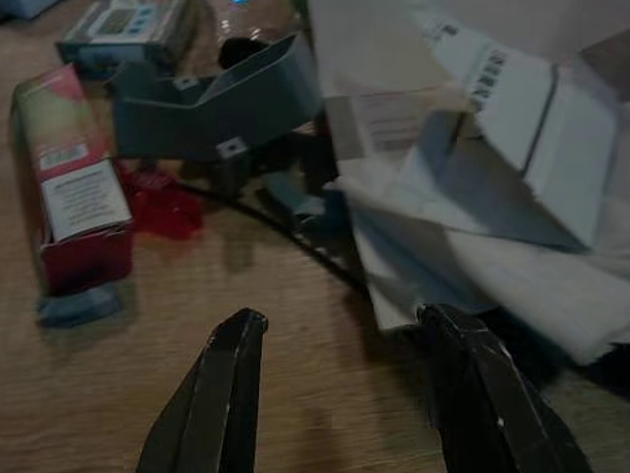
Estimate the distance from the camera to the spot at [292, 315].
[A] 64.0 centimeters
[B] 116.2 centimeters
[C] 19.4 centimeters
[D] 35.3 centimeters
C
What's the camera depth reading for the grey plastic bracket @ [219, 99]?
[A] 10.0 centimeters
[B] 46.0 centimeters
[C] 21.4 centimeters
C
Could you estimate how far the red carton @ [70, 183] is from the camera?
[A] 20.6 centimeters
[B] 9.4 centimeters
A
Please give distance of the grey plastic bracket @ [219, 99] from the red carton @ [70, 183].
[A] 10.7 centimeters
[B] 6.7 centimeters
B
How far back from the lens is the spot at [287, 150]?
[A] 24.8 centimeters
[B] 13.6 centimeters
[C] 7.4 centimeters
A
